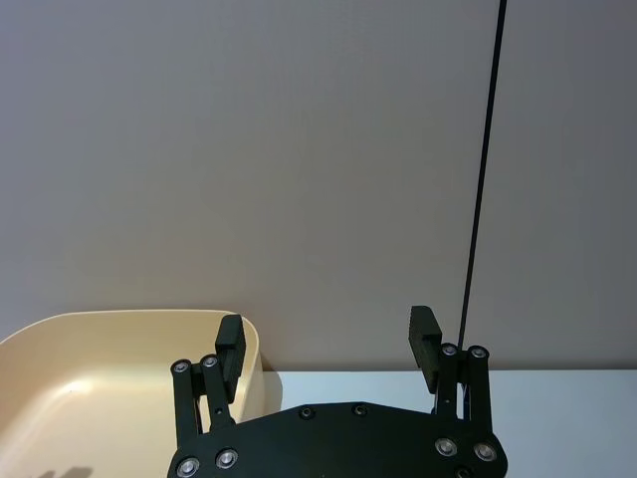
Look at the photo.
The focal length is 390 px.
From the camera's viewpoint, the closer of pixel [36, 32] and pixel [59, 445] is pixel [36, 32].
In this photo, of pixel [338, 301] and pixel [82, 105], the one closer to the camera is pixel [82, 105].
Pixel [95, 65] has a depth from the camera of 28.6 cm.
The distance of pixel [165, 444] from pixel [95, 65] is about 32.1 cm.
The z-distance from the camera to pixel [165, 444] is 34.9 cm.
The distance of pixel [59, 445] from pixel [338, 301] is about 28.8 cm.
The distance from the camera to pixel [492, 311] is 37.3 cm.
